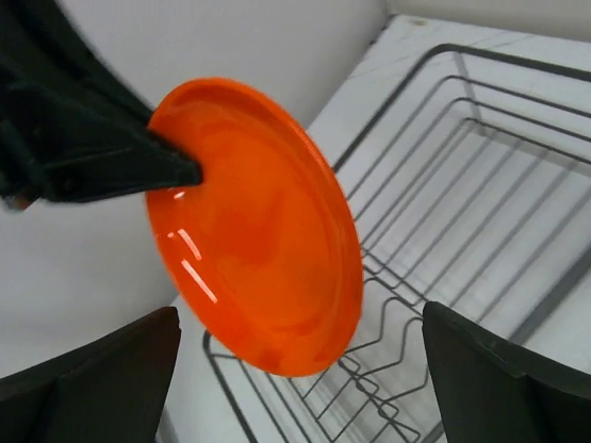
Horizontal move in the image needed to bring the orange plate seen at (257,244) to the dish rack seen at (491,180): right.
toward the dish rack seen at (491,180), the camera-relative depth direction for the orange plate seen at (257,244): farther
